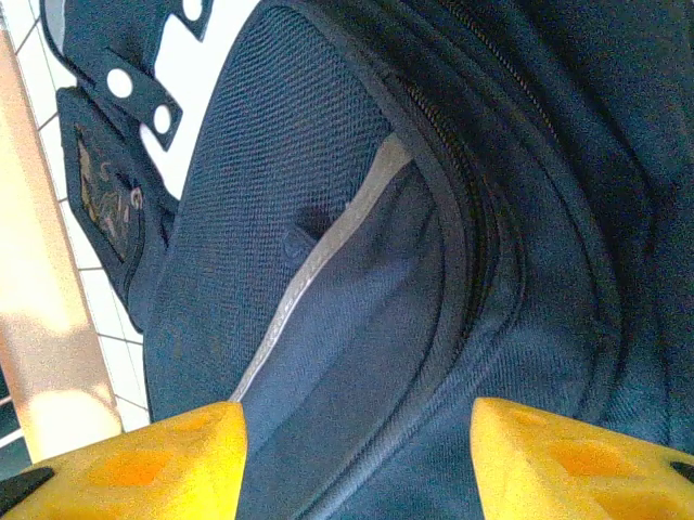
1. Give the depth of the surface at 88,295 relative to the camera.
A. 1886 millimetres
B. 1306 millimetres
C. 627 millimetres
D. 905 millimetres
C
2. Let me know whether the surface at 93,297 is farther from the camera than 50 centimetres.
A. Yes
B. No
A
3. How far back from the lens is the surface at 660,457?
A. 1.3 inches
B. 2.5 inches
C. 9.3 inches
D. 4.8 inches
B
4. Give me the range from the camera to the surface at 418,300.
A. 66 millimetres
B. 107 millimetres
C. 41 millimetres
B
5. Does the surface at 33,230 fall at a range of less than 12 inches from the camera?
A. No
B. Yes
A
